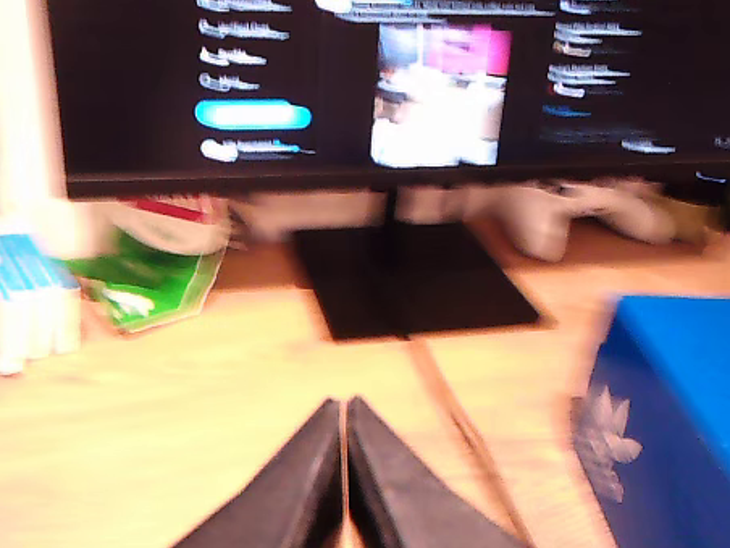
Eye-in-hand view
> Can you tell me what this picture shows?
A blurry view of a light wooden desk with a black monitor on a stand, a white game controller behind it, a green packet on the left and a blue box on the right, with dark gripper jaws at the bottom.
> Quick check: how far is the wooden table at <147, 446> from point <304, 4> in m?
Approx. 0.297 m.
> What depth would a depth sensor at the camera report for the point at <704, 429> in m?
Approx. 0.334 m.
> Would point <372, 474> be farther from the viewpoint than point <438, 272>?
Nope.
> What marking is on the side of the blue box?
It has a pale design that looks like a flower or leaves.
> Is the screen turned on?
Yes, it's on.
